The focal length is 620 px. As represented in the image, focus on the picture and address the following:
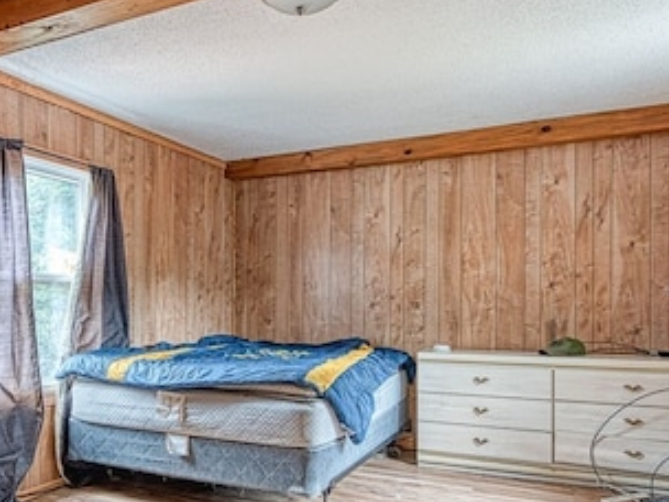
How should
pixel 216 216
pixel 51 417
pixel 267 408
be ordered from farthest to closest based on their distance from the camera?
pixel 216 216 > pixel 51 417 > pixel 267 408

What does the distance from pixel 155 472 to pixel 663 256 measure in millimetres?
3235

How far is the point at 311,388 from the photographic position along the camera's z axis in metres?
2.74

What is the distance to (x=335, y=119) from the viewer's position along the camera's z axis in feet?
13.2

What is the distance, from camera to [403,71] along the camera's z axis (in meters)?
3.21

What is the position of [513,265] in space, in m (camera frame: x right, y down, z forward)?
(1.17, 0.11, 4.27)

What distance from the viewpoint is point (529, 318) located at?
4.20 m

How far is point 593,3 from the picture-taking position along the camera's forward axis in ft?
8.32

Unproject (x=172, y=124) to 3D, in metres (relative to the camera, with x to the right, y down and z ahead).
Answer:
(-1.07, -0.81, 4.03)

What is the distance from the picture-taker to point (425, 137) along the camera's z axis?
447 cm

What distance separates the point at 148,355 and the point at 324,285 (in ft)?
5.67

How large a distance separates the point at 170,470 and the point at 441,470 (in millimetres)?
1722

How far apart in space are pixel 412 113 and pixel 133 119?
68.8 inches

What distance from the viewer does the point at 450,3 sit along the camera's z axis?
2.48 metres

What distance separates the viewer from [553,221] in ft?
13.8

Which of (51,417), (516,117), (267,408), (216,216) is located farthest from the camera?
(216,216)

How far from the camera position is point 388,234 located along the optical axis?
4597 millimetres

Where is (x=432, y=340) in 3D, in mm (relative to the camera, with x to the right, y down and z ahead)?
(664, 640, 4406)

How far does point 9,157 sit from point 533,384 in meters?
3.09

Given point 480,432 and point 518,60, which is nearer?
point 518,60

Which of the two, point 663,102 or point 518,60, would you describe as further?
point 663,102

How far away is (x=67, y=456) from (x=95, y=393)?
1.48 feet

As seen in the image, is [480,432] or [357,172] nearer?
[480,432]
